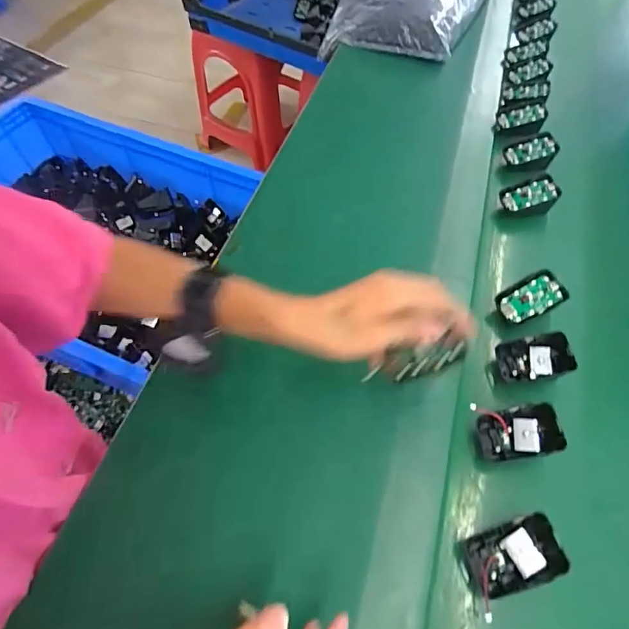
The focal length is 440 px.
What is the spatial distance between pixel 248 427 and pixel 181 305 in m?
0.14

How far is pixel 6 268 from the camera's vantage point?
287mm

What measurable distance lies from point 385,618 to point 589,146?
72.5cm

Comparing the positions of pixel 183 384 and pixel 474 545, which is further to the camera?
pixel 183 384

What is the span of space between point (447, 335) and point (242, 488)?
0.23m

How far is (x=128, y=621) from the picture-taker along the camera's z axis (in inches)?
14.46

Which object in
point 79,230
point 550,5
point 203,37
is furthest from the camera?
point 203,37

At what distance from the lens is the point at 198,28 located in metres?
1.26

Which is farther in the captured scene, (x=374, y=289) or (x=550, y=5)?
(x=550, y=5)

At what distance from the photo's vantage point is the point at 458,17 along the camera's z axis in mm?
758

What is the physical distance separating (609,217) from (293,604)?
697 millimetres

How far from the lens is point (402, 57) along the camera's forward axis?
2.431 feet

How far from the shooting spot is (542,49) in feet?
2.27

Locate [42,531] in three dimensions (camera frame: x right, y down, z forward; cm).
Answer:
(-20.8, 16.5, 37.3)

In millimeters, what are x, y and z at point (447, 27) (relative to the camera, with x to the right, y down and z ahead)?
(241, -521, 731)

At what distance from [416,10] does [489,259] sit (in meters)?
0.53

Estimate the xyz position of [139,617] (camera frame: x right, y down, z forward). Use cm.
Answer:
(-13.2, 23.0, 36.9)

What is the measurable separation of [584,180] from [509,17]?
15.17 inches

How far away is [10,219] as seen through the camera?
0.32m

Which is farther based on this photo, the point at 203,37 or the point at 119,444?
the point at 203,37

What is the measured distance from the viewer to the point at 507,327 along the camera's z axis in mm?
485

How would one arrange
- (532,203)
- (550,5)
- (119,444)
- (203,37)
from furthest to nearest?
1. (203,37)
2. (550,5)
3. (532,203)
4. (119,444)

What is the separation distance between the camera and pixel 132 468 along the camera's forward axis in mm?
418
